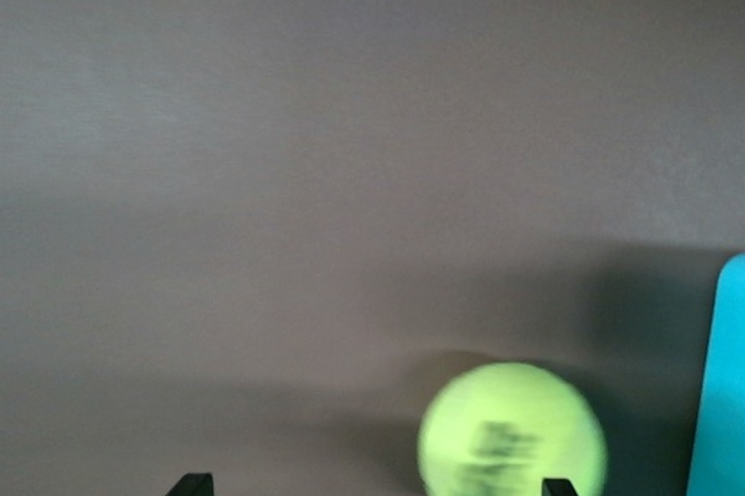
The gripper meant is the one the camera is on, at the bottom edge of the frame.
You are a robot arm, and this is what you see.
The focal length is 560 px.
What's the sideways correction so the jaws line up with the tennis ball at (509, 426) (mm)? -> right: 45
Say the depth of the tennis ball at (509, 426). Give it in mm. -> 205
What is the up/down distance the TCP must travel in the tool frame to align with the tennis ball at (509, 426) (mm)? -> up: 4
